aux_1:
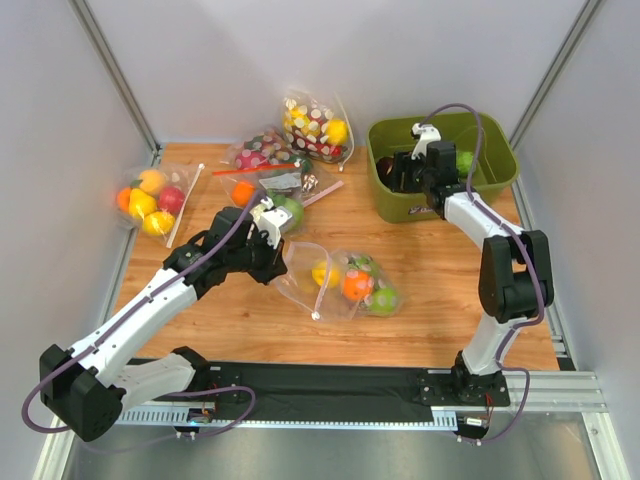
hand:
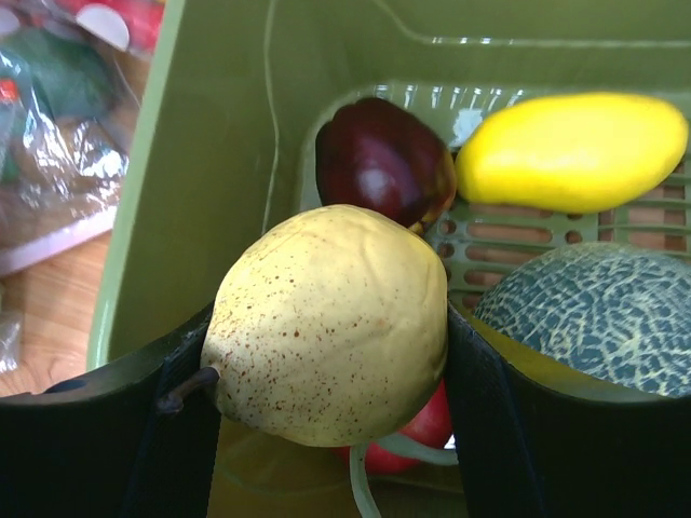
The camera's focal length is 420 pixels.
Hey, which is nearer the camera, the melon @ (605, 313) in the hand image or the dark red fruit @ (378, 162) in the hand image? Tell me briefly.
The melon, I think.
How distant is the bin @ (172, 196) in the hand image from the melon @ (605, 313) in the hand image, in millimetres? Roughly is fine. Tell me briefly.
Best guess: 157 millimetres.
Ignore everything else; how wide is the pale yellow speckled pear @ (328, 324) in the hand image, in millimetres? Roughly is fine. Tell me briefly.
About 66 millimetres, judging by the image.
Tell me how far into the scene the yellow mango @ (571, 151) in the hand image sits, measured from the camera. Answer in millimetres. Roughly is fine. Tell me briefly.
Close to 209 millimetres.
